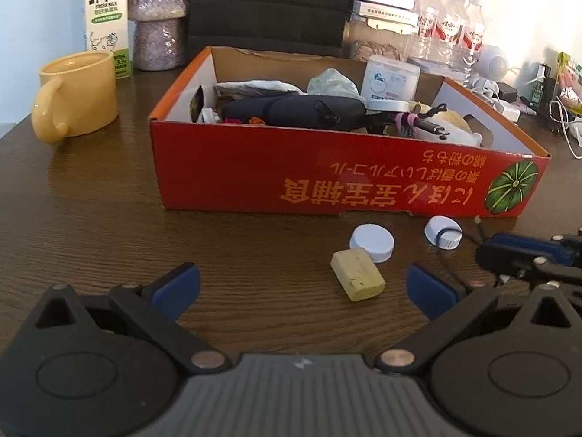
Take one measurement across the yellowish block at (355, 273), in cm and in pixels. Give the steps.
Real size ≈ 2.4 cm
Opposite edges: (340, 283), (374, 263)
Size in pixels = √((374 − 340)² + (283 − 263)²) = 39 px
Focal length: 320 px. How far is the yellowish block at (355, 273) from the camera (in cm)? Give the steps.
Distance from the camera = focal length × real size / size in pixels = 320 × 2.4 / 39 = 19.7 cm
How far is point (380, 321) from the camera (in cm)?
17.2
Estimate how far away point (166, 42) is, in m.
0.489
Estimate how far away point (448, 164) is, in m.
0.223
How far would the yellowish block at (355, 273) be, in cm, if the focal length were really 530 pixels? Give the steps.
Distance from the camera = focal length × real size / size in pixels = 530 × 2.4 / 39 = 32.6 cm
